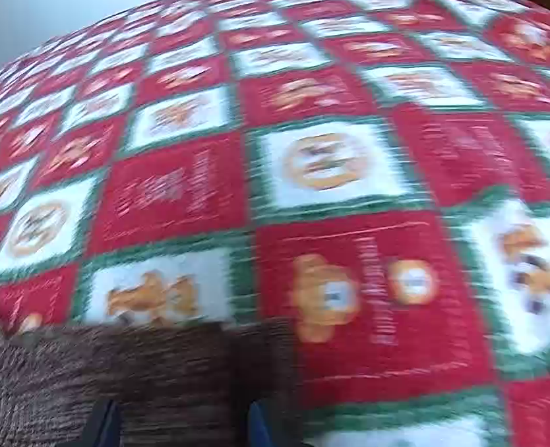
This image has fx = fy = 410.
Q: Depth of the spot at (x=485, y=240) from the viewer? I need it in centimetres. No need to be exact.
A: 18 centimetres.
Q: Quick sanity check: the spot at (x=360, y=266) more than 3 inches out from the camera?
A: Yes.
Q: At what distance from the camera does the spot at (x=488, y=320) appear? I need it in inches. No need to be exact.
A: 6 inches.
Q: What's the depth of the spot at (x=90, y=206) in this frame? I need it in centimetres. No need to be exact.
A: 24 centimetres.
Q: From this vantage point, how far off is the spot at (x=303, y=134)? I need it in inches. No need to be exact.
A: 10 inches.
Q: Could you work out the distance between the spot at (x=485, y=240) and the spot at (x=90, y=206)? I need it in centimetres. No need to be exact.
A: 23 centimetres.
